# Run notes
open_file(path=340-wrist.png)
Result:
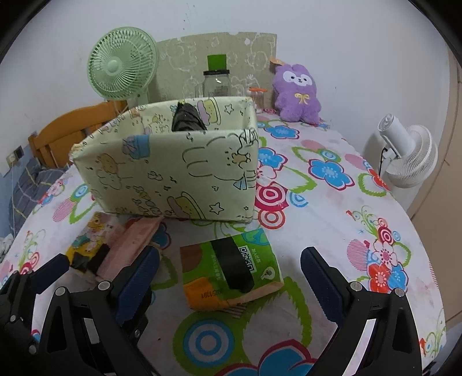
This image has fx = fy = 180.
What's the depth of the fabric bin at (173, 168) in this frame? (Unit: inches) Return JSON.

{"answer_in": 5.4}

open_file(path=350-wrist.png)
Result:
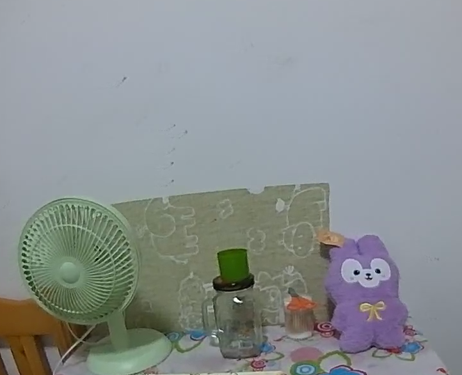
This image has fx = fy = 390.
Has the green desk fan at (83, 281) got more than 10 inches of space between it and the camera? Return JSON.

{"answer": true}

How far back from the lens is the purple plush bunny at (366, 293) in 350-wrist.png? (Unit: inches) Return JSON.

{"answer_in": 24.5}

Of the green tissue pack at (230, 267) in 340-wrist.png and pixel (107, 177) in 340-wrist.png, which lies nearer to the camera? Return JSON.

{"answer": "green tissue pack at (230, 267) in 340-wrist.png"}

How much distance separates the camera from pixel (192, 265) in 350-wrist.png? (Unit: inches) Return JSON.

{"answer_in": 30.9}

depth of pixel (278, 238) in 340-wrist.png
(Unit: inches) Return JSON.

{"answer_in": 6.5}

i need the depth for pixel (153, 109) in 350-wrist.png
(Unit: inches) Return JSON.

{"answer_in": 30.4}

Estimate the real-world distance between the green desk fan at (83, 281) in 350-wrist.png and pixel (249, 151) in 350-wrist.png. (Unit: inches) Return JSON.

{"answer_in": 15.0}

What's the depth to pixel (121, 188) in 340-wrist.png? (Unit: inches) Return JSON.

{"answer_in": 6.2}

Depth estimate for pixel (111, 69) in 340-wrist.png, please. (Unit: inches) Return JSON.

{"answer_in": 10.8}

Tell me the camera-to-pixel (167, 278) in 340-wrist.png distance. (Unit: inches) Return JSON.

{"answer_in": 5.4}

